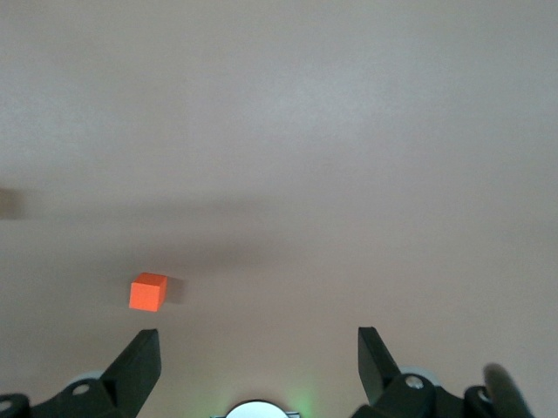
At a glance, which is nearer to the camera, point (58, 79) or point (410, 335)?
point (58, 79)

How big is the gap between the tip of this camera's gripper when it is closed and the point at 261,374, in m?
0.603

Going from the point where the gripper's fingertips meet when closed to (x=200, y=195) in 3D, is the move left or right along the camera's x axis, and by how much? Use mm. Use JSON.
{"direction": "left", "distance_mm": 138}

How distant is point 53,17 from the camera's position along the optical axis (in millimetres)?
551

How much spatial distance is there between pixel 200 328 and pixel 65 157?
1.331 feet

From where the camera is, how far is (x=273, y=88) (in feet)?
1.921

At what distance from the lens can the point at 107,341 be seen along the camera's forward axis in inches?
26.39

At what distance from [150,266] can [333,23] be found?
0.546 meters

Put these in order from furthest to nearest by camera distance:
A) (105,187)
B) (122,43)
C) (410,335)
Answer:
(410,335) > (105,187) > (122,43)

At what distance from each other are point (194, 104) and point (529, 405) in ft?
3.067

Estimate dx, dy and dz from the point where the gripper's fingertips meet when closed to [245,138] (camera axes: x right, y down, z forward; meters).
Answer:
(-0.053, -0.189, 0.437)

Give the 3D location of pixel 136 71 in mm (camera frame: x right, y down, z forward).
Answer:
(-247, -237, 572)

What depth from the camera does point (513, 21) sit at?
0.576m

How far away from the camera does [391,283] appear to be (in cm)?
66.5

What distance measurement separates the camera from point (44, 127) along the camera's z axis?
0.585 m

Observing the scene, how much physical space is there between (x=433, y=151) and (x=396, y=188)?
0.309 feet

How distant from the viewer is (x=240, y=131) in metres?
0.598

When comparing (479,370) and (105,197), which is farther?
(479,370)

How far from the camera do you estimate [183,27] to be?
0.561 metres

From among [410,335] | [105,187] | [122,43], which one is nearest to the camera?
[122,43]

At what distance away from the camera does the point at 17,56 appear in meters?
0.561

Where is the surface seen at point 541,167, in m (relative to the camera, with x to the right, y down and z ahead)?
(0.490, -0.080, 0.628)

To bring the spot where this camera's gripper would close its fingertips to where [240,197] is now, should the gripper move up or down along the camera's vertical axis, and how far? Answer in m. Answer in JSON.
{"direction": "up", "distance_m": 0.084}

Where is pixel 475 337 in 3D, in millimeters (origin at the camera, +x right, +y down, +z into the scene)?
(404, 265, 695)

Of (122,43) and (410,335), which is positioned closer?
(122,43)

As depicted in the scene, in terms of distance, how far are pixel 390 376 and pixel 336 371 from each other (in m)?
0.654

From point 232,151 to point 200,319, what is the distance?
33.6cm
